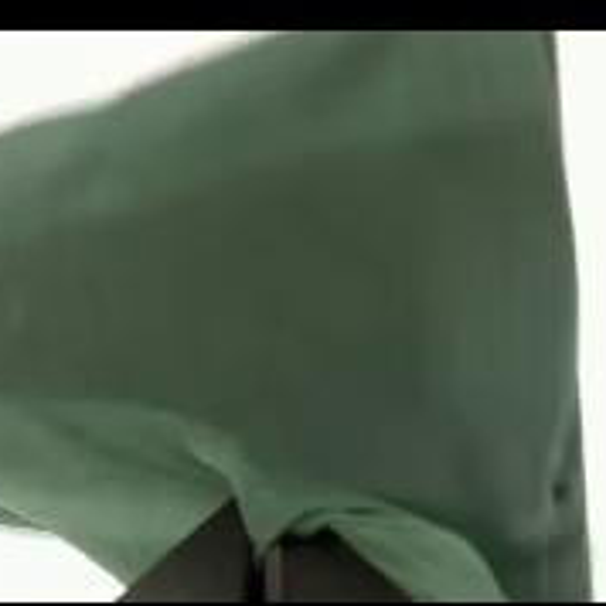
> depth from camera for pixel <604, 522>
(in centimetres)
22.1 centimetres
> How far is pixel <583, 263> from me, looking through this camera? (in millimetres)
207 millimetres
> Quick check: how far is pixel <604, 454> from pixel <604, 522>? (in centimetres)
2.1 centimetres
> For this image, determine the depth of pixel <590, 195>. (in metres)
0.201 metres
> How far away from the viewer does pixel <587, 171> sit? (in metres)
0.200 metres
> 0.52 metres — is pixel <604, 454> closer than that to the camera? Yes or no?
yes
